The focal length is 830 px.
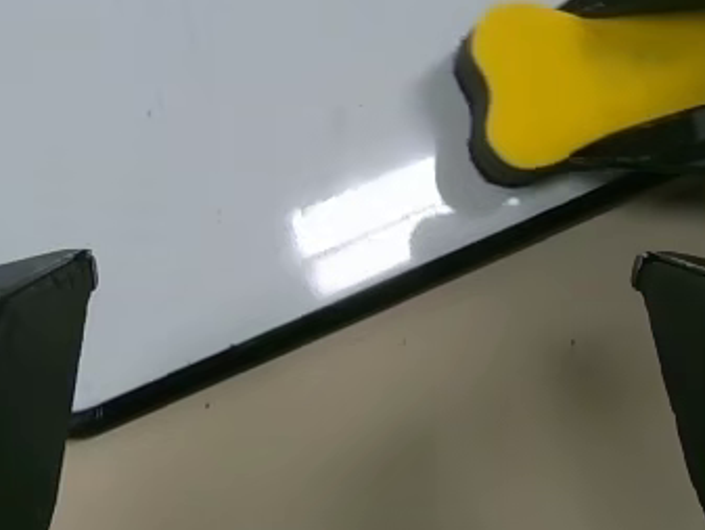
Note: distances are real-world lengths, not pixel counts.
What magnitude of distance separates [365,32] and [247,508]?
104 millimetres

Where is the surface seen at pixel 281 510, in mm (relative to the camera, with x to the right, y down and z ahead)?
(-12, 42, 144)

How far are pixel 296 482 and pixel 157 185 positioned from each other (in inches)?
2.52

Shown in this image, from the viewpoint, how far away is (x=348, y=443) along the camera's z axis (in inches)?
6.02

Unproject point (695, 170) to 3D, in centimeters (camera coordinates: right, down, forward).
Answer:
(6.7, -1.9, 16.5)

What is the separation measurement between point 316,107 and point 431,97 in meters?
0.03

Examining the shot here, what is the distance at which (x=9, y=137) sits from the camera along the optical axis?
0.16 m

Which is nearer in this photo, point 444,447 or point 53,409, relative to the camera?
point 53,409

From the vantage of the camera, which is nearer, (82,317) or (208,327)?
(82,317)

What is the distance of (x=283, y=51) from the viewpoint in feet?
0.58

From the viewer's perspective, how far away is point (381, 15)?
0.608ft

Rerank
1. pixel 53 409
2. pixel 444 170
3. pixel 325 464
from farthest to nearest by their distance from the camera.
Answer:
pixel 444 170, pixel 325 464, pixel 53 409

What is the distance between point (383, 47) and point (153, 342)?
0.08 meters

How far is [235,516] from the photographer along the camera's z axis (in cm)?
14.3

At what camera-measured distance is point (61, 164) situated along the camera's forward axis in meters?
0.16

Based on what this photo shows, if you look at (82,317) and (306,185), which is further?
(306,185)

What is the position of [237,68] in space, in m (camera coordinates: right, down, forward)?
(-0.025, -0.042, 0.174)

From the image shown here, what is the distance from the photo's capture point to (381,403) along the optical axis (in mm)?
159

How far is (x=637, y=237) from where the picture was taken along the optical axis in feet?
0.61

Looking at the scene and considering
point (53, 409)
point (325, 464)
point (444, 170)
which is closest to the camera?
point (53, 409)

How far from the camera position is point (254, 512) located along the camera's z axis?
0.472ft

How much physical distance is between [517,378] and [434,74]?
69 mm

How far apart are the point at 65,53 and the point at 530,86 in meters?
0.10
